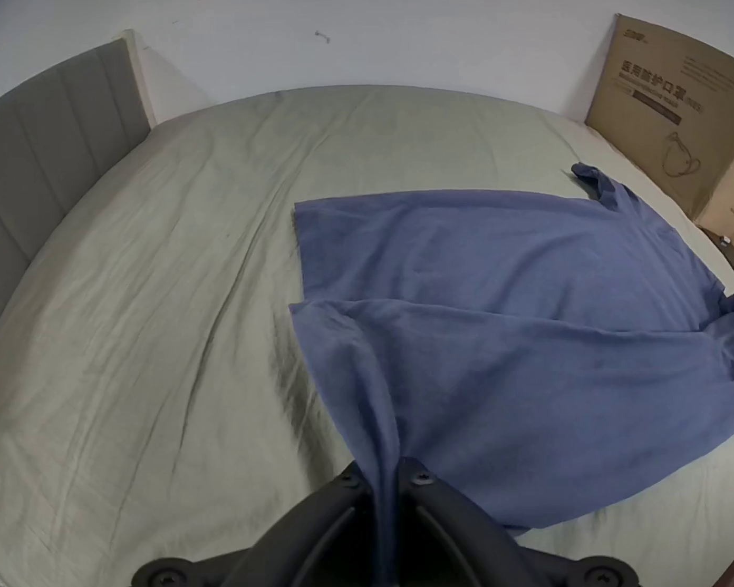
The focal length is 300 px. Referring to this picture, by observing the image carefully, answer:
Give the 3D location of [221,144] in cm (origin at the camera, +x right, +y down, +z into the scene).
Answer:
(-27.3, -29.0, 48.8)

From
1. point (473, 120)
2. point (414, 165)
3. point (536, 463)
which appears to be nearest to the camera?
point (536, 463)

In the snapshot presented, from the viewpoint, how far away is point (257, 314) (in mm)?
231

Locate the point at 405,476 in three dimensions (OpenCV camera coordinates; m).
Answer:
(0.012, 0.057, 0.081)

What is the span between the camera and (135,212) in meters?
0.361

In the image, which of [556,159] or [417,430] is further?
[556,159]

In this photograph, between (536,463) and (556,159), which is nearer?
(536,463)

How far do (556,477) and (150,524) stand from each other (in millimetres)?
266

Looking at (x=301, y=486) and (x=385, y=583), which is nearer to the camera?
(x=385, y=583)

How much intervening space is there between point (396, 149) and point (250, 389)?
0.388 m

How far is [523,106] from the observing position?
2.523 feet

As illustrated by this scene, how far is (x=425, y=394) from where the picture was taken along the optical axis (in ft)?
0.556

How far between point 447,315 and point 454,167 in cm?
27.9

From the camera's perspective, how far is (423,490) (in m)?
0.072

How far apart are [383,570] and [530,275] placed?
251 mm

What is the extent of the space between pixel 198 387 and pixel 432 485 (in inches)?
7.29

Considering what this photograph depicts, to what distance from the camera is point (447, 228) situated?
0.291 meters

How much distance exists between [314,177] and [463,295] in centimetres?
25.1

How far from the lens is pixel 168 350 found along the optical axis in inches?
8.30

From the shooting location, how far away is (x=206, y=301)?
242mm

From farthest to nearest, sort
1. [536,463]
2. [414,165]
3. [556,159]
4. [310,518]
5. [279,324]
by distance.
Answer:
[556,159], [414,165], [279,324], [536,463], [310,518]

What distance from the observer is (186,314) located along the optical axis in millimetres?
233

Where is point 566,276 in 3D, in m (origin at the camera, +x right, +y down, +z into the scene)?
(0.188, -0.022, 0.245)
